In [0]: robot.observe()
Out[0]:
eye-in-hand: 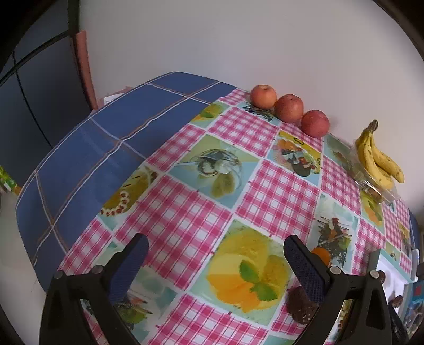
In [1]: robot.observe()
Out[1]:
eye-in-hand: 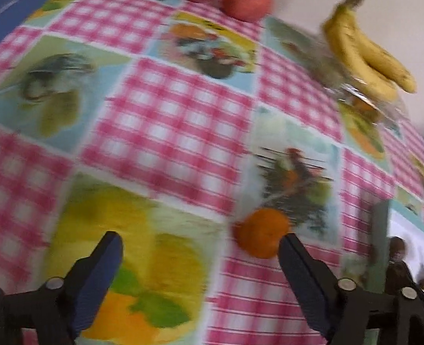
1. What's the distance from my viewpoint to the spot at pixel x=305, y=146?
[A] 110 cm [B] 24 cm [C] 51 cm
[B] 24 cm
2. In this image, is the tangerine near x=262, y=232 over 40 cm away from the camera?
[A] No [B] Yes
[A] No
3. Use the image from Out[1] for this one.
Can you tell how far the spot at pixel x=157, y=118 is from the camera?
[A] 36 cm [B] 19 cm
[B] 19 cm
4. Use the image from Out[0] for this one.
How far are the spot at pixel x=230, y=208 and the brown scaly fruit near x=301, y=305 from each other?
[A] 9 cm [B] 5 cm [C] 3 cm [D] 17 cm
[D] 17 cm
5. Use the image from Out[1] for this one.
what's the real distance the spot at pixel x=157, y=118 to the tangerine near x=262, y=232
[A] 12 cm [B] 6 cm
[A] 12 cm
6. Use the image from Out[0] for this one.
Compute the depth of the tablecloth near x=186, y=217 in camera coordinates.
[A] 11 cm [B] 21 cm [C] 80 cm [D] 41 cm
[B] 21 cm
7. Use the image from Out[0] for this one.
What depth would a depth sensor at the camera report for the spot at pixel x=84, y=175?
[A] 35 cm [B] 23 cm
[B] 23 cm
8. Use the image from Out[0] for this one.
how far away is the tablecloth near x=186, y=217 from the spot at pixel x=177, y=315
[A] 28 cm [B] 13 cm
[B] 13 cm
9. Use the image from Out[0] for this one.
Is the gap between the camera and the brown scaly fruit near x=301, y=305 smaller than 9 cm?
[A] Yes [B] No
[B] No
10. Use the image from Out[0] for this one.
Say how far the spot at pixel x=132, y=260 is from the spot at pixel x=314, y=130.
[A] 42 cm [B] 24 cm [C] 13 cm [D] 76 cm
[A] 42 cm
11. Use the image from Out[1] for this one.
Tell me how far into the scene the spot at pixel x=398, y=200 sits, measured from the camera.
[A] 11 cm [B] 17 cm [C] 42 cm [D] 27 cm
[D] 27 cm
